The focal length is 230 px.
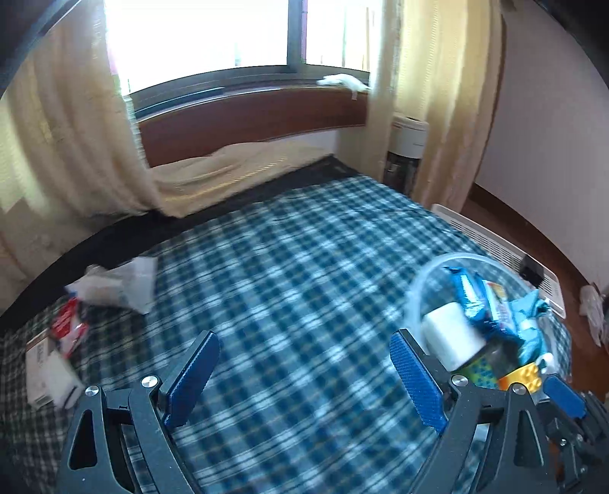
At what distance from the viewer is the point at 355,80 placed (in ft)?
1.480

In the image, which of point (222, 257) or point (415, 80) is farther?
point (415, 80)

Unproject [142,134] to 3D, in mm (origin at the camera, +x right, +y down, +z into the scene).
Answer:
(-266, -216, 267)

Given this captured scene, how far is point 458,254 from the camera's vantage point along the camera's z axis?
24.8 cm

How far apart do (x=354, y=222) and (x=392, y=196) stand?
0.123 metres

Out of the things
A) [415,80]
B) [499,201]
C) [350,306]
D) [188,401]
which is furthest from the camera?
[499,201]

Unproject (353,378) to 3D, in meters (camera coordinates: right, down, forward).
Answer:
(0.041, 0.097, 0.185)

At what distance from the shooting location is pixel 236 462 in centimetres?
13.1

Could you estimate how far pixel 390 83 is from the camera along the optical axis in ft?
1.241

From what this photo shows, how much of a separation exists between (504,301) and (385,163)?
1.499ft

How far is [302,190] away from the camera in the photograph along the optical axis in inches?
15.37

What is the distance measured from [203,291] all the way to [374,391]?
20.4 cm

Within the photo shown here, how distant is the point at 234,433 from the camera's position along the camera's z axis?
0.149 meters

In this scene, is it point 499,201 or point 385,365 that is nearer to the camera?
point 385,365

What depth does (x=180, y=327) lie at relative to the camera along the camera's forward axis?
21.3cm

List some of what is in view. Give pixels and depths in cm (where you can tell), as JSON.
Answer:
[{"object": "bowl", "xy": [430, 274], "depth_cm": 23.0}, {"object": "red packet", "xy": [69, 327]}, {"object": "white box", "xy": [46, 376]}, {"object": "white plastic packet", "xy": [122, 285], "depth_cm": 20.0}]

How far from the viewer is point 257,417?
16.1cm

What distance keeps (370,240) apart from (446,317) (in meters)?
0.149
